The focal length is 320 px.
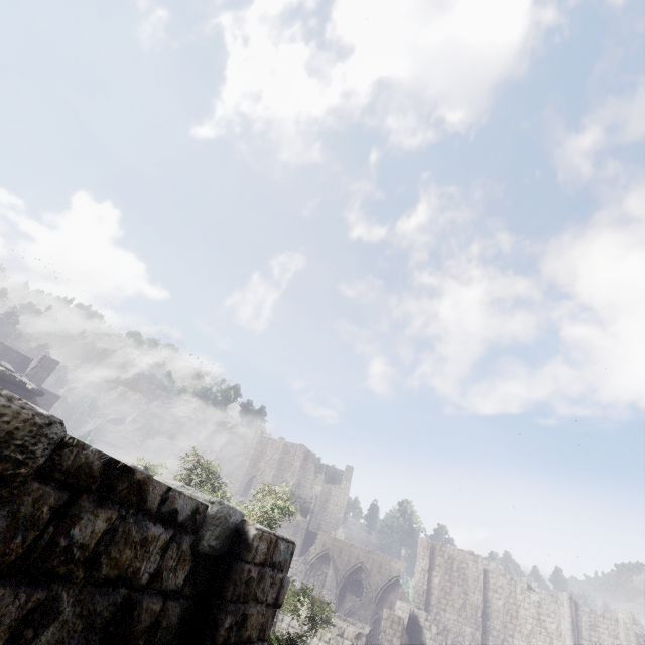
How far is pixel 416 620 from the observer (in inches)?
968

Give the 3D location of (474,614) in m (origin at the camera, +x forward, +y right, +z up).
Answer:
(30.50, 14.34, -27.59)

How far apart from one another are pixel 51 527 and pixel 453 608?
139 feet

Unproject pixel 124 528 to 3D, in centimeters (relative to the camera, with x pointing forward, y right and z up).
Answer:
(245, -151, -157)

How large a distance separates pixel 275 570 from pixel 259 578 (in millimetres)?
392

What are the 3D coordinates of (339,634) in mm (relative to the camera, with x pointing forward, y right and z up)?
(17906, 923, -17319)

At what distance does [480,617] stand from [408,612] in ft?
38.3

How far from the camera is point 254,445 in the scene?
206 feet

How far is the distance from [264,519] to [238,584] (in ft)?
25.8

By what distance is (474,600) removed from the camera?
31109mm

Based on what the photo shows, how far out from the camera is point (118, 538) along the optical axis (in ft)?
7.91

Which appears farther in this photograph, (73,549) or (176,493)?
(176,493)

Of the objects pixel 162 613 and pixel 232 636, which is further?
pixel 232 636

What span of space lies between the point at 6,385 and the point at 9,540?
2135cm

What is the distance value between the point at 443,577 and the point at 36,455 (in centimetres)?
4273

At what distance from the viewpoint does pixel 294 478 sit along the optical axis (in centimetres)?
5944

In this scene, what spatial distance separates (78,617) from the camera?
7.11ft

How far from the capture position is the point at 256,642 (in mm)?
3662

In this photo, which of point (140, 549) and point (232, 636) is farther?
point (232, 636)

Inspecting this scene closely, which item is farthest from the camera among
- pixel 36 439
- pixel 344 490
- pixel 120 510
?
pixel 344 490

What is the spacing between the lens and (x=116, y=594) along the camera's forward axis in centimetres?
241

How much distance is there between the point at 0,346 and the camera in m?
34.2

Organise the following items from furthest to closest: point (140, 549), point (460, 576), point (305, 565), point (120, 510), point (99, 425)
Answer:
point (99, 425)
point (305, 565)
point (460, 576)
point (140, 549)
point (120, 510)
